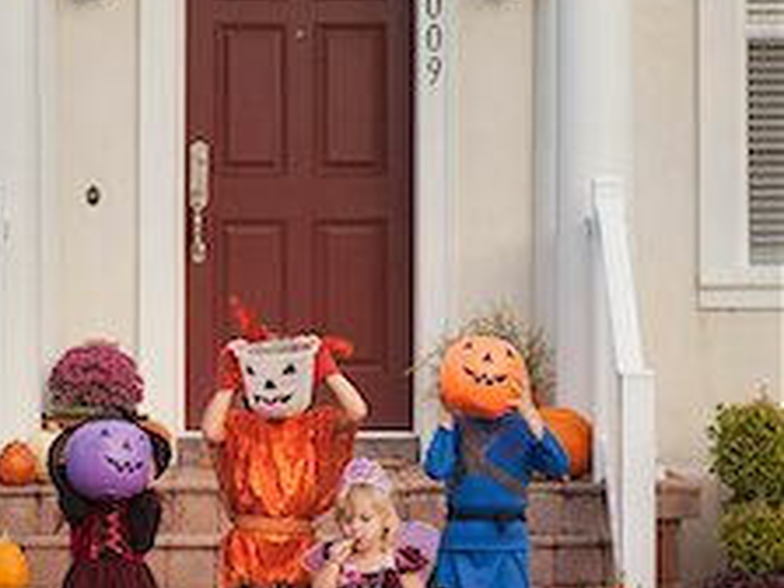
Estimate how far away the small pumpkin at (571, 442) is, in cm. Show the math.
Opposite edges: (548, 405), (586, 477)
True span ~ 30.2 cm
Span in the image = sqrt((586 - 548)**2 + (477 - 405)**2) = 81 px
Focal length ~ 2640 px
Distance = focal length * true span / span in the image = 2640 * 30.2 / 81 = 984.3 cm
